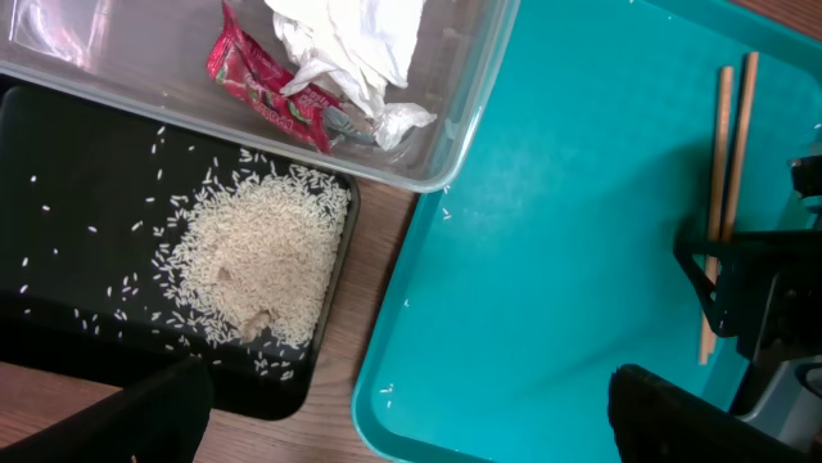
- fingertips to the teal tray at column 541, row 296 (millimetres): 262
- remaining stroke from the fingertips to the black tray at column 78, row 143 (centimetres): 22.1
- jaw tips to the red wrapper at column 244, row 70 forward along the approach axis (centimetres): 19.9
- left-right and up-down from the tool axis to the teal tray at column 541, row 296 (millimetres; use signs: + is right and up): (102, -121)
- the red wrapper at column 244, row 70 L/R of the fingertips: left
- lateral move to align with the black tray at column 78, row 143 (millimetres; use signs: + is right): -239
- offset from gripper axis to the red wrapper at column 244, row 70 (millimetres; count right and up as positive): (-103, 50)
